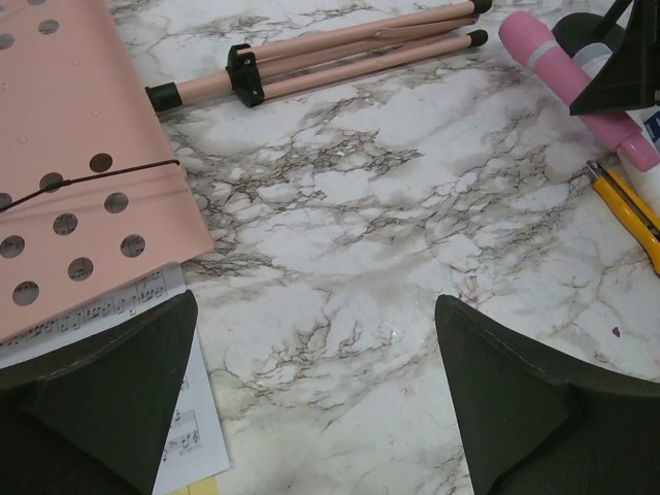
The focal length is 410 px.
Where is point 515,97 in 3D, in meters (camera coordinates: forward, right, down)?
(0.497, 0.225, -0.192)

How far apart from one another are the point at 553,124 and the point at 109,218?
1.611ft

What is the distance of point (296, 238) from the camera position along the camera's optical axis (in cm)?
39.0

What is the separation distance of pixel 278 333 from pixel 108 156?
8.28 inches

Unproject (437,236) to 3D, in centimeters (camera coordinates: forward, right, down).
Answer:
(40.4, 10.4, -1.6)

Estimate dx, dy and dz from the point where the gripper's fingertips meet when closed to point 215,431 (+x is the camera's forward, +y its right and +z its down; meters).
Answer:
(0.161, -0.085, 0.119)

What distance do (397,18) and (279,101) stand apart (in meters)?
0.167

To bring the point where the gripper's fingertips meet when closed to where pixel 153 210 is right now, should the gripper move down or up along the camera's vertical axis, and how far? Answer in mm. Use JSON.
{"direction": "up", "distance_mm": 53}

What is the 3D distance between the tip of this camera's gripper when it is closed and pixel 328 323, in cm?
21.2

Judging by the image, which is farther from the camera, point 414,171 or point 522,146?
point 522,146

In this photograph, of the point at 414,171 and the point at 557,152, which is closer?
the point at 414,171

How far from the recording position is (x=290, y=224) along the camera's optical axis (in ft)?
1.299

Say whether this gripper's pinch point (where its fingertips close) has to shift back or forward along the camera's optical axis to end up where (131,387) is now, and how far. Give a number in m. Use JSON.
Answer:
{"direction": "back", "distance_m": 0.048}

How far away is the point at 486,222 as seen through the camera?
0.416 meters

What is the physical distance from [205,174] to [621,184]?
44.2cm

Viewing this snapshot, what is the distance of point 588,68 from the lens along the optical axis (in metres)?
0.476

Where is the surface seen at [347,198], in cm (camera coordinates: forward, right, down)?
(41.4, 1.4, -5.5)

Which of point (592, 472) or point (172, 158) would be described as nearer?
point (592, 472)

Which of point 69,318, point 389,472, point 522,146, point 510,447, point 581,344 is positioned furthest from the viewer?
point 522,146

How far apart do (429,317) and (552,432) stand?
301mm

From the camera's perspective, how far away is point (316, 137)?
1.458 feet

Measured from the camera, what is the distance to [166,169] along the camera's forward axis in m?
0.337

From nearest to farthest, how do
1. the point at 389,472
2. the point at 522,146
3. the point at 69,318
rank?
the point at 389,472 → the point at 69,318 → the point at 522,146

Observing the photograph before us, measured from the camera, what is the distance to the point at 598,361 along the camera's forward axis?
0.362 m

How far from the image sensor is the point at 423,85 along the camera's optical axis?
0.493 m

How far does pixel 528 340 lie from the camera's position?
9.8 centimetres

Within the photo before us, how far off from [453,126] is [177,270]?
0.340 meters
